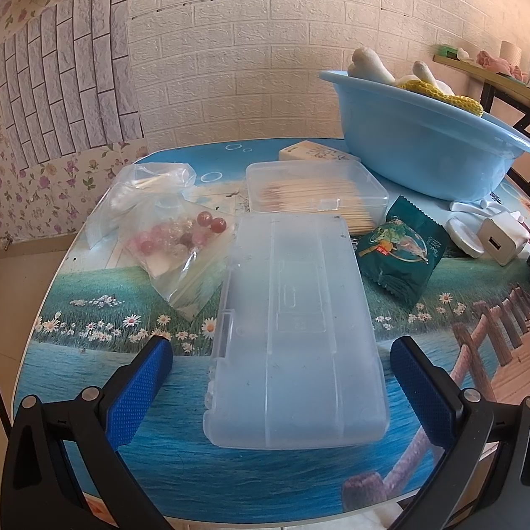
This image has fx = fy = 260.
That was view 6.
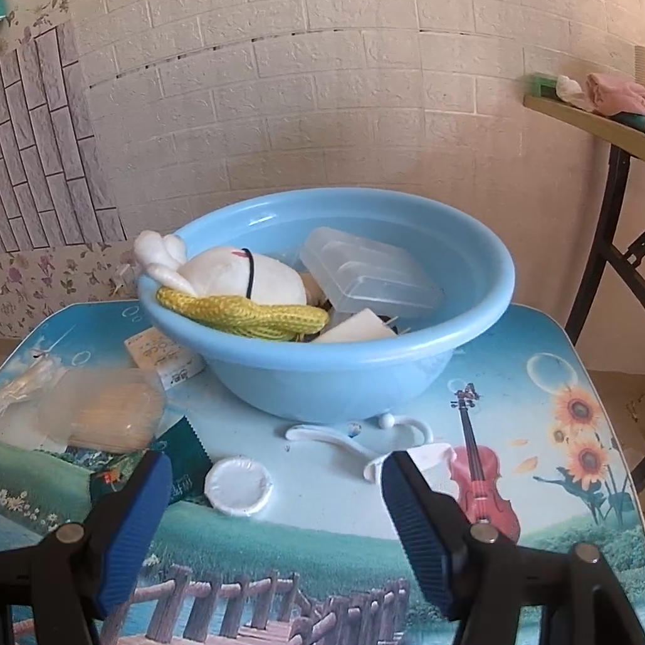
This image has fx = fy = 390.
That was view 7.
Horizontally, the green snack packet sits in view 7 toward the left.
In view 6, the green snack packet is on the right.
